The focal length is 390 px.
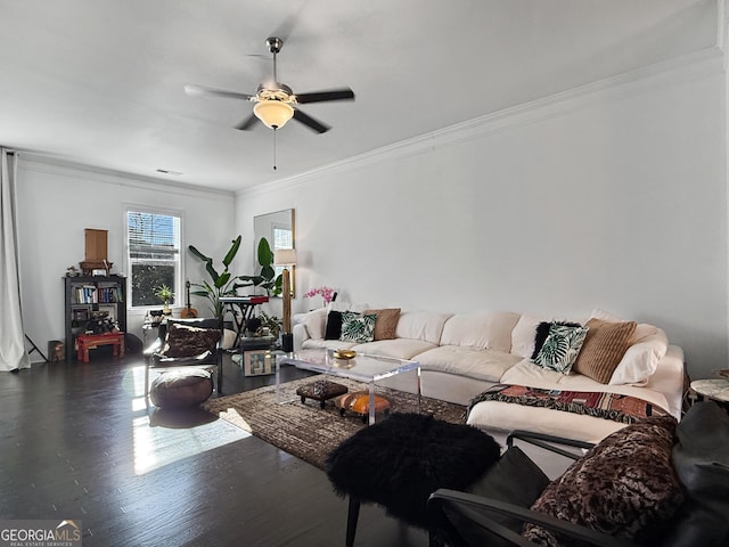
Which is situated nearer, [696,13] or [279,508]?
[279,508]

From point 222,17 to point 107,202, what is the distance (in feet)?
16.0

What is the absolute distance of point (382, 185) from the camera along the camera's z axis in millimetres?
5211

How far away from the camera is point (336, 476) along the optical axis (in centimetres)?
162

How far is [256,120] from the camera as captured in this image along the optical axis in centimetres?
338

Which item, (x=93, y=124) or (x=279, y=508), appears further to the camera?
(x=93, y=124)

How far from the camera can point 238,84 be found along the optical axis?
10.9 feet

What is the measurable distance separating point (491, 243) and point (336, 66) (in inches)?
93.3

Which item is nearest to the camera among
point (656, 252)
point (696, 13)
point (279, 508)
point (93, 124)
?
point (279, 508)

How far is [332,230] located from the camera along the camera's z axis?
5859 mm

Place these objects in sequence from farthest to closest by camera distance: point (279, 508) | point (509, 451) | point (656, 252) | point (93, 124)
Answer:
point (93, 124) > point (656, 252) > point (279, 508) > point (509, 451)

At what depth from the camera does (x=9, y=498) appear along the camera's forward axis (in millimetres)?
2092

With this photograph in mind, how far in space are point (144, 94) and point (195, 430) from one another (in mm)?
2961

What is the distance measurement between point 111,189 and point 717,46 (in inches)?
292

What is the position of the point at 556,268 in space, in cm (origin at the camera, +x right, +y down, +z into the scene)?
(186, -5, 378)

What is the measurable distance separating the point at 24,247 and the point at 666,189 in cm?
754

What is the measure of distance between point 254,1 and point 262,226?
4938 mm

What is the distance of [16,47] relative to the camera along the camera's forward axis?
2.75 metres

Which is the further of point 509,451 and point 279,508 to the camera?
point 279,508

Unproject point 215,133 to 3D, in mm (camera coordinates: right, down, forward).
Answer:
(-1725, -1619, 4512)

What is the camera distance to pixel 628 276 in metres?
3.37

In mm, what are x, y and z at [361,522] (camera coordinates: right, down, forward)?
(-14, 1221, 1908)

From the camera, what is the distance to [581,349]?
3006 millimetres
